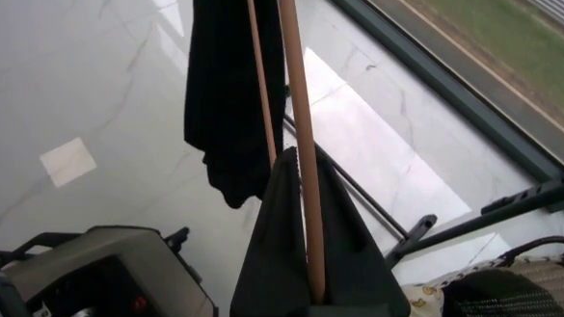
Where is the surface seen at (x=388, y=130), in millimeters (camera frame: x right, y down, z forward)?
(424, -112, 1259)

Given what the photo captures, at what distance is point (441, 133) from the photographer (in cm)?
128.0

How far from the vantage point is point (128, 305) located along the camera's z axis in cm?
69.0

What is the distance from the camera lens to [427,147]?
4.081 ft

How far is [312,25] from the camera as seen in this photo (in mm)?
1456

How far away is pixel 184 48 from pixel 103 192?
679mm

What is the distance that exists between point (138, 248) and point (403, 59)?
4.234 ft

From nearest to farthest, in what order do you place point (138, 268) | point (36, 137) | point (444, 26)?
1. point (138, 268)
2. point (36, 137)
3. point (444, 26)

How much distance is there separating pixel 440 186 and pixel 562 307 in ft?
1.691

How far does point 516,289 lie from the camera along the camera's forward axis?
31.14 inches

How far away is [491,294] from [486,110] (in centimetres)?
75.8

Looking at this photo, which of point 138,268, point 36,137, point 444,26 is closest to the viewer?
point 138,268

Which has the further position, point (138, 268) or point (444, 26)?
point (444, 26)

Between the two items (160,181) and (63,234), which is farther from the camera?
(160,181)

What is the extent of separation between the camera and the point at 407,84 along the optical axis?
136.7 centimetres

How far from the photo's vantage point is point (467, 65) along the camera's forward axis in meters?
1.290

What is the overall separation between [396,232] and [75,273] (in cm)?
95.3

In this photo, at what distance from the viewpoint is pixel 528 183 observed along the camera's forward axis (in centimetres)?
122.4

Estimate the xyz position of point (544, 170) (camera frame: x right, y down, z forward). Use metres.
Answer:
(0.993, 0.044, 1.189)

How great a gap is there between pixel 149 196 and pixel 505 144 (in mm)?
1358

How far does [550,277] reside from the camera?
0.704 m

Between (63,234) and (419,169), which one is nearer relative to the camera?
(63,234)

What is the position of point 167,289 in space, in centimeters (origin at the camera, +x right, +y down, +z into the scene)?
(-26.5, 30.3, 70.4)
